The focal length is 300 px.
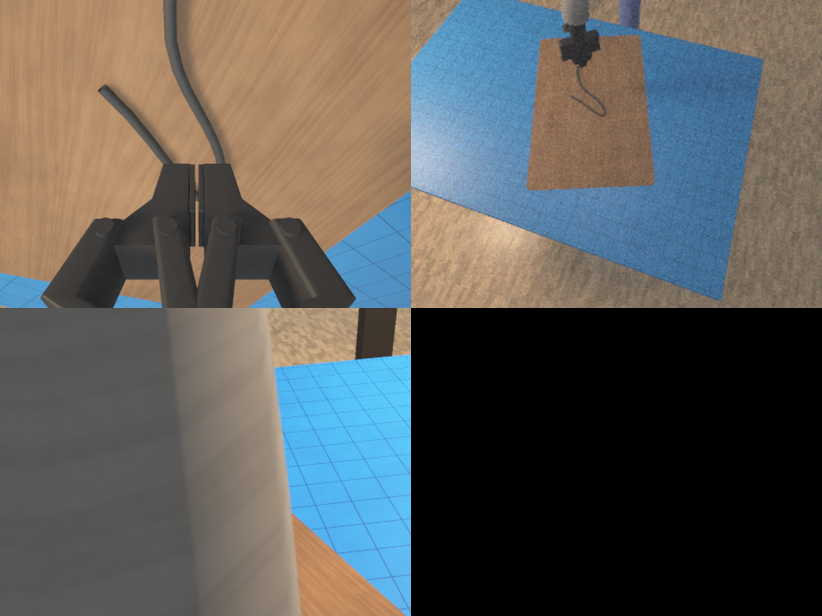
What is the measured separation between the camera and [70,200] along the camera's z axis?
0.268 meters

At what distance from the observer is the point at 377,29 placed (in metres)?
0.162

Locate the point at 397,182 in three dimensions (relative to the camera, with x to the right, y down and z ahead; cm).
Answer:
(15.1, 2.3, 24.7)

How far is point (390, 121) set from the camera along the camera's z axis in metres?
0.204

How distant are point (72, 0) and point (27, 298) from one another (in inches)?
17.17

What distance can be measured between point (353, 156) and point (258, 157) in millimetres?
69

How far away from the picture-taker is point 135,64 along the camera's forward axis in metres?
0.176

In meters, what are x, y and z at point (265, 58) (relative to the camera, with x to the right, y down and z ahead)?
(0.034, -0.055, 0.173)

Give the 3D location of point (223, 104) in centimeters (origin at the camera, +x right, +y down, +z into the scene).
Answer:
(1.2, -3.2, 19.5)

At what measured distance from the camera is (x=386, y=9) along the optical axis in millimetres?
155

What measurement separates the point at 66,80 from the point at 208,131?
0.095m

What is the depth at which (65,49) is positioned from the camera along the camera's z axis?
6.65 inches

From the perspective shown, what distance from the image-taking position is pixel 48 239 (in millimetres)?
314

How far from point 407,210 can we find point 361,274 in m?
0.123

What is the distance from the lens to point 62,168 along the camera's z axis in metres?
0.239

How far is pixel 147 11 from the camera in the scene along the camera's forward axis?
0.155 m
